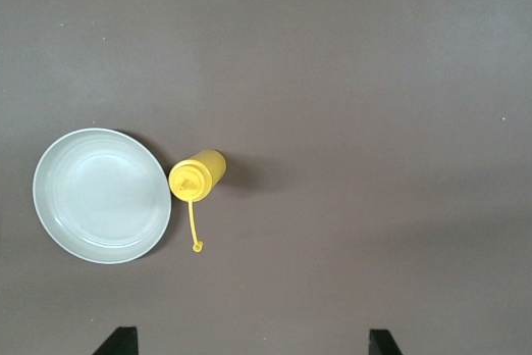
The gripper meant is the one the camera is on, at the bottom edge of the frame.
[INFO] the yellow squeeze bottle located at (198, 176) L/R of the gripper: Left.
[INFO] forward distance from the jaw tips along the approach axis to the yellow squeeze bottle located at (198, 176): 10.4 in.
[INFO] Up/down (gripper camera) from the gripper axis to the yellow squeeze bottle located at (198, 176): Up.
